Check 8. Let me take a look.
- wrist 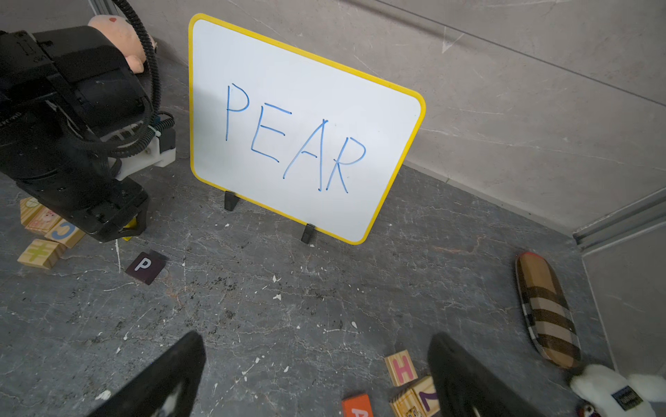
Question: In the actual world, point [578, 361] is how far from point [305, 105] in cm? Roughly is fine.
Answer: 49 centimeters

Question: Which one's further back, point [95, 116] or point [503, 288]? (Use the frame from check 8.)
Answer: point [503, 288]

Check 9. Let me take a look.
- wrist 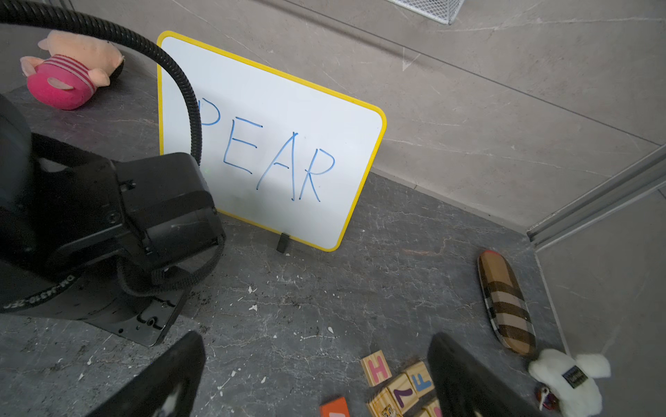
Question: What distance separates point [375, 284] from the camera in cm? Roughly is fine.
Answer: 38 centimeters

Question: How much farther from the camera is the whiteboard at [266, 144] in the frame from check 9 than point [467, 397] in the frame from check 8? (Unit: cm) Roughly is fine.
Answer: 25 centimeters

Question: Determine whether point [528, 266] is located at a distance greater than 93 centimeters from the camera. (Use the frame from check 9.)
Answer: no

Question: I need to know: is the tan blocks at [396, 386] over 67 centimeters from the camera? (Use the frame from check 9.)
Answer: no

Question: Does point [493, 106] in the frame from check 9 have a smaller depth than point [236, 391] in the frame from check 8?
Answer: no

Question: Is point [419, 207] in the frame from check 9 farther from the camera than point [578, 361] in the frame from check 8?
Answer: yes

